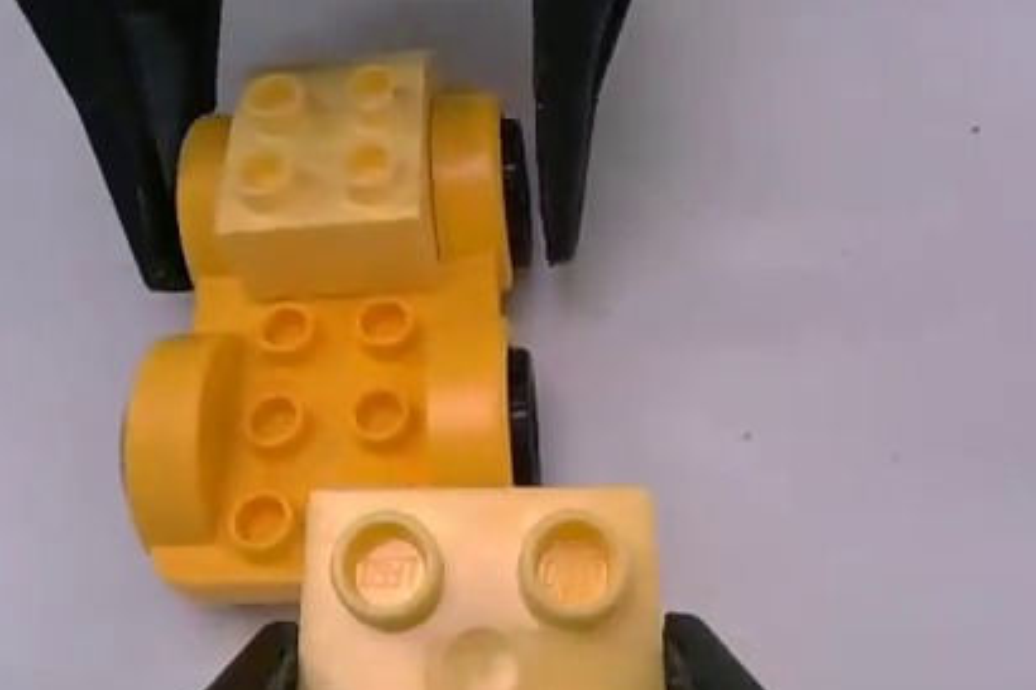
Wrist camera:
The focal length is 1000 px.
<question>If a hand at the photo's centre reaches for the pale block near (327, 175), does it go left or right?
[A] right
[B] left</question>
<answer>B</answer>
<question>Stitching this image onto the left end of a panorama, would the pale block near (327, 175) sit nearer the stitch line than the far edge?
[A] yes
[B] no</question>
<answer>B</answer>
